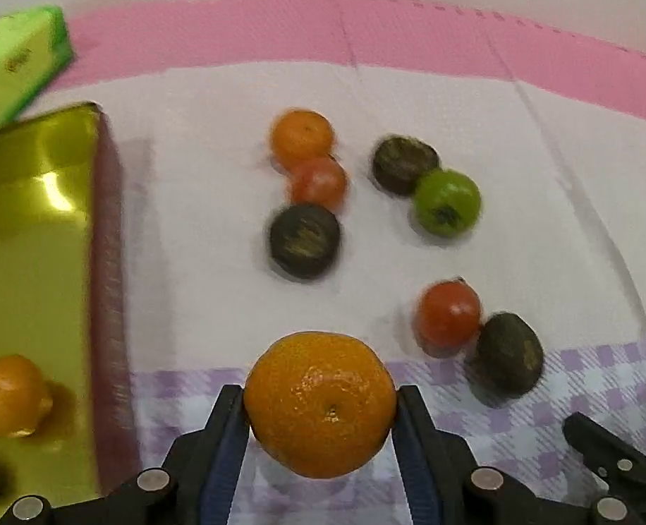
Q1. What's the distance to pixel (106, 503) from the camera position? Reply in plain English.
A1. From where the picture was taken, pixel (106, 503) is about 6.5 centimeters away.

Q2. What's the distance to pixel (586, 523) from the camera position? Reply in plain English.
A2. From where the picture was taken, pixel (586, 523) is about 6.1 centimeters away.

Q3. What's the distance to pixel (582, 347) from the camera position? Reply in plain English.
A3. From where the picture was taken, pixel (582, 347) is about 20.5 centimeters away.

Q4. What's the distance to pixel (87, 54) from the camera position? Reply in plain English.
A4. From where the picture was taken, pixel (87, 54) is about 33.6 centimeters away.

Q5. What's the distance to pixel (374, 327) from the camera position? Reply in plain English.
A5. From where the picture was taken, pixel (374, 327) is about 20.4 centimeters away.

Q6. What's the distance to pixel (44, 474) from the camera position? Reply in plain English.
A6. From where the picture was taken, pixel (44, 474) is about 15.0 centimeters away.

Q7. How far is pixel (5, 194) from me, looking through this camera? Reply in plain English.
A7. From where the picture was taken, pixel (5, 194) is about 23.4 centimeters away.

